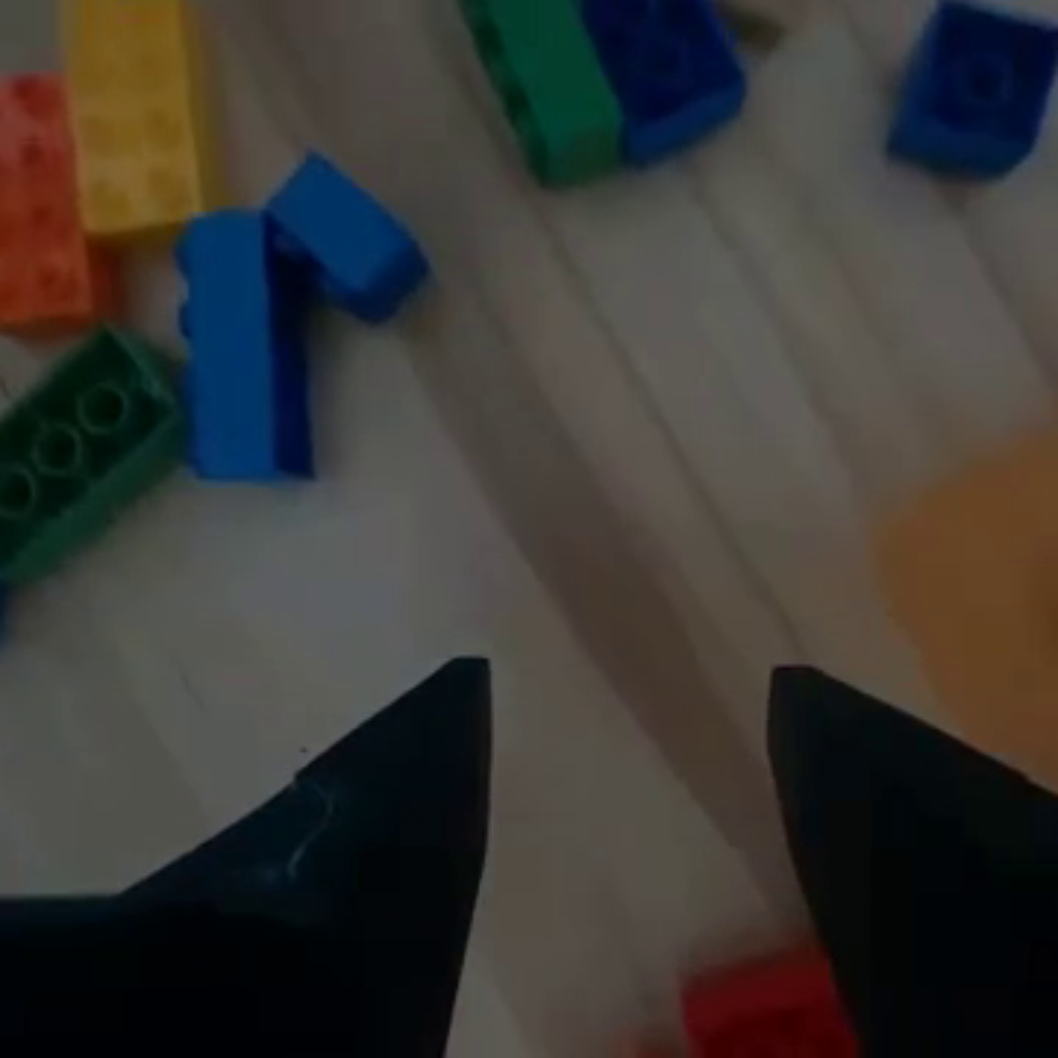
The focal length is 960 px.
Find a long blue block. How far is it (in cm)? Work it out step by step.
Pixel: (360, 251)
Opposite edges: (318, 271), (377, 206)
Size in the image = √((377 - 318)² + (271 - 206)²) = 88 px
Actual size ≈ 2.1 cm
Depth = focal length · actual size / size in the image = 960 · 2.1 / 88 = 22.9 cm
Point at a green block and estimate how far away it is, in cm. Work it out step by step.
Pixel: (74, 454)
Opposite edges: (20, 398), (120, 510)
Size in the image = √((120 - 20)² + (510 - 398)²) = 150 px
Actual size ≈ 3.6 cm
Depth = focal length · actual size / size in the image = 960 · 3.6 / 150 = 23.0 cm
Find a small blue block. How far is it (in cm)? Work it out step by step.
Pixel: (988, 57)
Opposite edges: (907, 73), (1049, 110)
Size in the image = √((1049 - 907)² + (110 - 73)²) = 147 px
Actual size ≈ 3.5 cm
Depth = focal length · actual size / size in the image = 960 · 3.5 / 147 = 22.9 cm
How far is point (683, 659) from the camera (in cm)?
25.5
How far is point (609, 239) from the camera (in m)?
0.255
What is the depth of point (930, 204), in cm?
25.1
